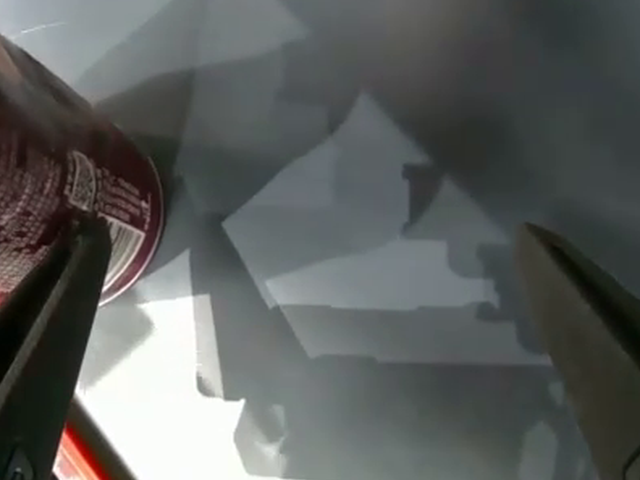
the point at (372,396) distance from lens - 175 mm
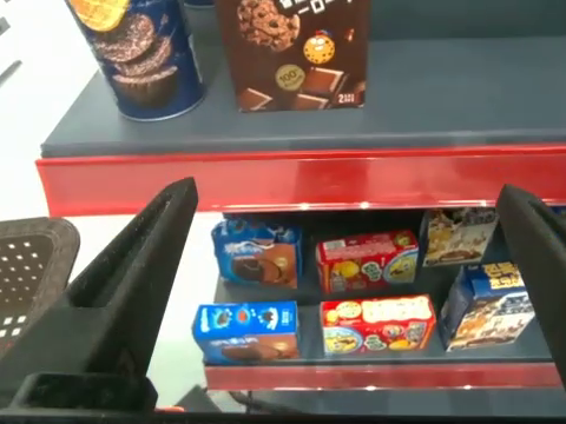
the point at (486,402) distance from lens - 559 mm
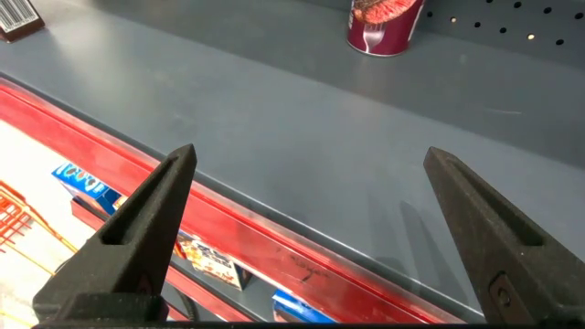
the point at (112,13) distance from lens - 399 mm
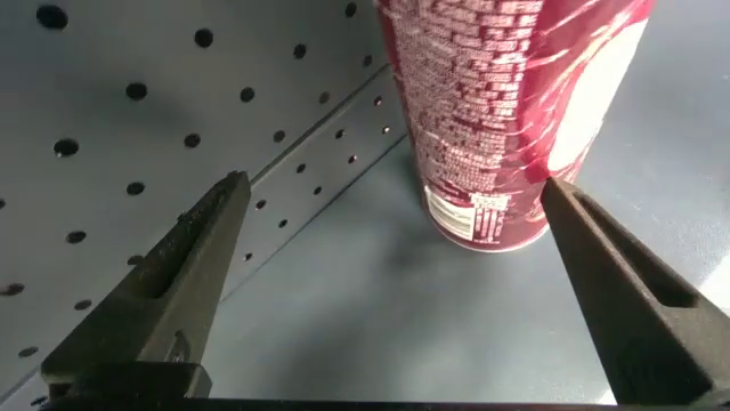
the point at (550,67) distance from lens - 77 mm
